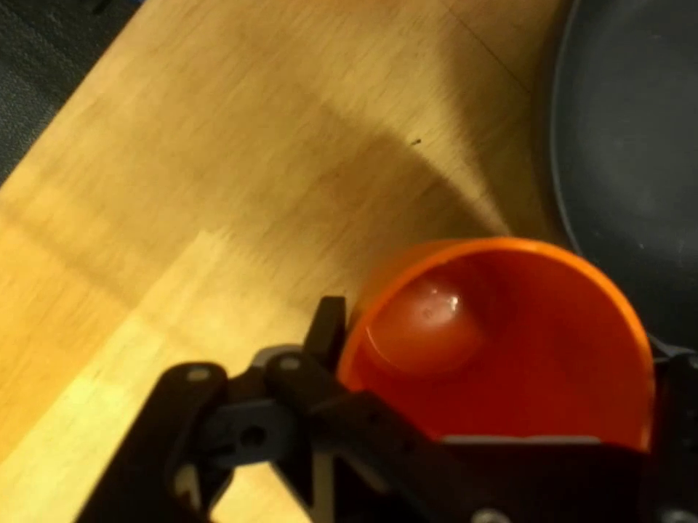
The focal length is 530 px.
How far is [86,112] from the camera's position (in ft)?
0.654

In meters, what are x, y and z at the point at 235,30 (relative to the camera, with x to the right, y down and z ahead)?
(-0.041, -0.084, 0.196)

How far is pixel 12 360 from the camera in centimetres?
22.1

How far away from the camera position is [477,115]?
208 mm

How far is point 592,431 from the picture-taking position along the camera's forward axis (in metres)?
0.151

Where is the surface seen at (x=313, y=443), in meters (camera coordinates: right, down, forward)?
(-0.006, 0.033, 0.097)

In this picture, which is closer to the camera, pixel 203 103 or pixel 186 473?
pixel 186 473

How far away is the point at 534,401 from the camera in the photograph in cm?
18.0

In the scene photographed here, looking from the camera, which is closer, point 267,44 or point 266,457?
point 266,457

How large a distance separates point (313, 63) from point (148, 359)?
0.451 feet

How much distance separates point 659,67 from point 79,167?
225 mm

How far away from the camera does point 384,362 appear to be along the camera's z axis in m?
0.217

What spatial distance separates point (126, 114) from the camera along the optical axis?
200 mm

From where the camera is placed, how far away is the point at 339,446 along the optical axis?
0.089 m

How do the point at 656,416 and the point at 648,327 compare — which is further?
the point at 648,327

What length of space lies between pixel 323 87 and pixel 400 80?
0.029 metres

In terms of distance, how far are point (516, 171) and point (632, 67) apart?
5.7cm

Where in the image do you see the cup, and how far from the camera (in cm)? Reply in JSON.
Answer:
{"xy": [516, 327], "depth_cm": 19.9}
